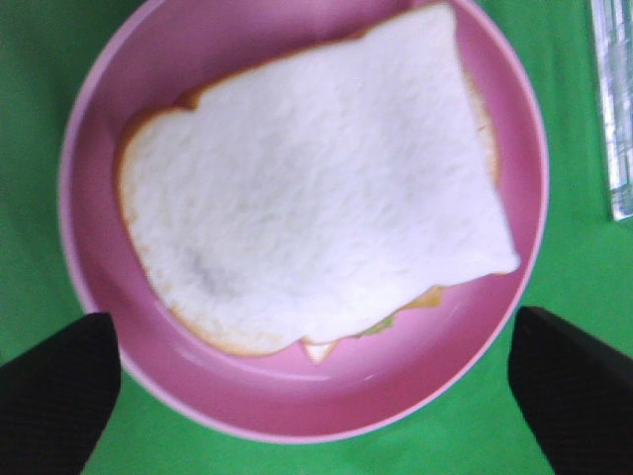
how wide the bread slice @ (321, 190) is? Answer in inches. 6.0 inches
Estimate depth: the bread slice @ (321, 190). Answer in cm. 19.6 centimeters
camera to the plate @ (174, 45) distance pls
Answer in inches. 7.0 inches
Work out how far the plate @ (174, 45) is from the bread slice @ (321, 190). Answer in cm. 7.7 centimeters
